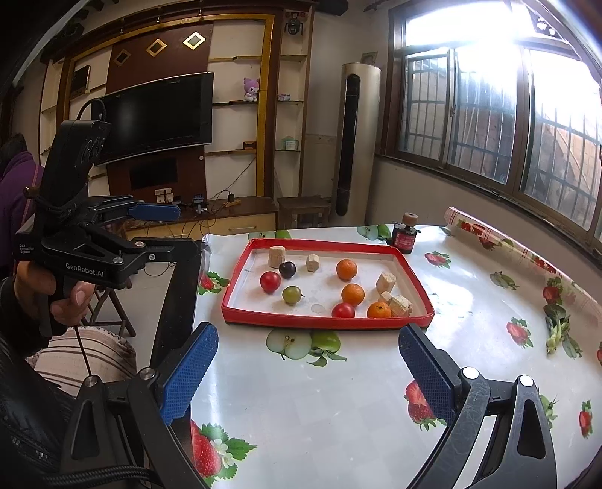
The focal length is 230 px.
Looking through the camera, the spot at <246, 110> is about 5.8 feet away.
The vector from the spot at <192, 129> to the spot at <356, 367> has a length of 7.0 feet.
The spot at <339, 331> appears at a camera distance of 1.0 feet.
